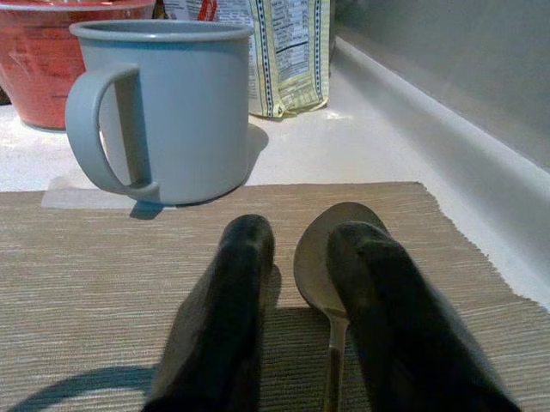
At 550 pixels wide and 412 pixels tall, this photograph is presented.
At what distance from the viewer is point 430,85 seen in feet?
0.785

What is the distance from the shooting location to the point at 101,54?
13.9cm

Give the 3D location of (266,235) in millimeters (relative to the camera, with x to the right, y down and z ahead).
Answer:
(-2, 9, 99)

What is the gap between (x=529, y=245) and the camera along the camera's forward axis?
0.146 meters

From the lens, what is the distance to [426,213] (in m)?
0.179

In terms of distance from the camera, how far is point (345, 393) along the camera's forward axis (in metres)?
0.102

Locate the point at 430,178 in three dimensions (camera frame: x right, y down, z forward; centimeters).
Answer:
(9.2, -1.4, 20.4)

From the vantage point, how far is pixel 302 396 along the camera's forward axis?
0.102 meters

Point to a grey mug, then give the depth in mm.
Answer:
(173, 111), 149 mm

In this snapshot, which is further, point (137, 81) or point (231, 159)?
point (231, 159)

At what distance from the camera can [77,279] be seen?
0.136 metres

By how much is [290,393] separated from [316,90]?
0.261m

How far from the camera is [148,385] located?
0.338 feet

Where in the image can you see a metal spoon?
(313, 261)

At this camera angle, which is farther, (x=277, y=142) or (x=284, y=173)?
(x=277, y=142)

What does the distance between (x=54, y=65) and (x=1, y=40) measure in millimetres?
30

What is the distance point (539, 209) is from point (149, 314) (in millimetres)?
163

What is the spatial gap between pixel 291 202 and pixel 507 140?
11.3cm

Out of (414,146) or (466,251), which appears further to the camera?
(414,146)
